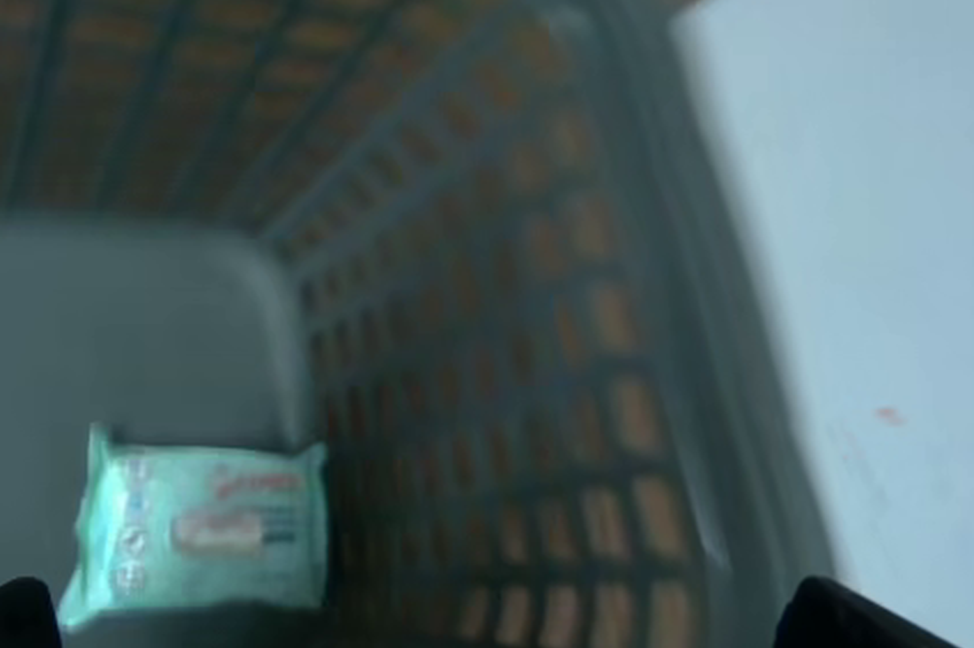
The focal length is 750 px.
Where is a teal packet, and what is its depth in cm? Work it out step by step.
Location: (201, 522)
Endpoints: (76, 526), (324, 547)
Span in the image = sqrt((324 - 76)^2 + (547 - 526)^2) = 249 px
Physical span ≈ 11.4 cm
Depth = focal length * physical span / span in the image = 750 * 11.4 / 249 = 34.3 cm
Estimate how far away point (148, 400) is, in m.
0.366
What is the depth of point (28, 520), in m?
0.325
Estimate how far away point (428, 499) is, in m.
0.339
